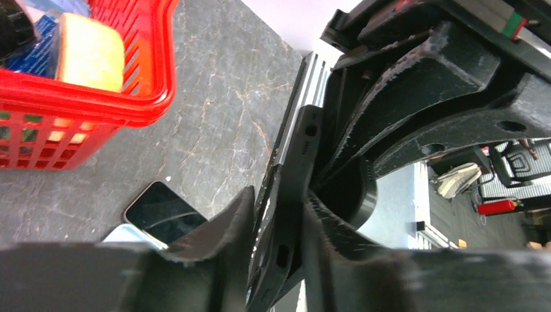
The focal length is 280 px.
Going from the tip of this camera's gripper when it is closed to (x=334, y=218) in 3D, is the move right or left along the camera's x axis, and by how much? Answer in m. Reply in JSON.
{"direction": "right", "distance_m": 0.021}

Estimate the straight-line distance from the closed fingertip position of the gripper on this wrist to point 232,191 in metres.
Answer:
0.336

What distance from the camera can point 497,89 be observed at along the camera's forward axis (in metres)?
0.085

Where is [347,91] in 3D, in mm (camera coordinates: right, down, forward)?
(36, -34, 148)

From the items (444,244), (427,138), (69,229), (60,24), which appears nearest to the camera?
(427,138)

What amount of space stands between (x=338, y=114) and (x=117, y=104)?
126 mm

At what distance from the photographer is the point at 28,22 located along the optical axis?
0.220 meters

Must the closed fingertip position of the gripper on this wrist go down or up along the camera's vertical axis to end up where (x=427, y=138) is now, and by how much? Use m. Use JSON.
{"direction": "up", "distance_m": 0.026}

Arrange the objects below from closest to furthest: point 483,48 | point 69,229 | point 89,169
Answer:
1. point 483,48
2. point 69,229
3. point 89,169

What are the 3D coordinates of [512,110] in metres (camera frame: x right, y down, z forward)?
(0.070, -0.014, 0.083)

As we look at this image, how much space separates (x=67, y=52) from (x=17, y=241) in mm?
223

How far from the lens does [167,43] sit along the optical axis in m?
0.195

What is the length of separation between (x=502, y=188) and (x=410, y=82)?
4305mm

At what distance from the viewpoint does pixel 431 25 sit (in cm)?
8.3

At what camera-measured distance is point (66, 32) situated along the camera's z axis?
20.4 cm

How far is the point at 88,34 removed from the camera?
212mm

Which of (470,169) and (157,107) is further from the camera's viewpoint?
(470,169)

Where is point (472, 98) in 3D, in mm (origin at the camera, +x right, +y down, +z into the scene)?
(63, -19, 91)

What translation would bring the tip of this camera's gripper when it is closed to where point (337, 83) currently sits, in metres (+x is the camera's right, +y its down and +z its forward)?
(0.035, -0.061, 0.012)

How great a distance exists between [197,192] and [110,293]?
418 mm

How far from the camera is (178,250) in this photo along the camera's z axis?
69mm

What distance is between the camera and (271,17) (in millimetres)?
683

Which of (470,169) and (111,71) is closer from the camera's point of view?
(111,71)

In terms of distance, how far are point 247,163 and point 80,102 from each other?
1.209ft

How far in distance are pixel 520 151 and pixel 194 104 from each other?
386.6 cm

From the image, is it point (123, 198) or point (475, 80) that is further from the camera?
point (123, 198)

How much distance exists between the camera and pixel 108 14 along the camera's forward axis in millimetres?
298
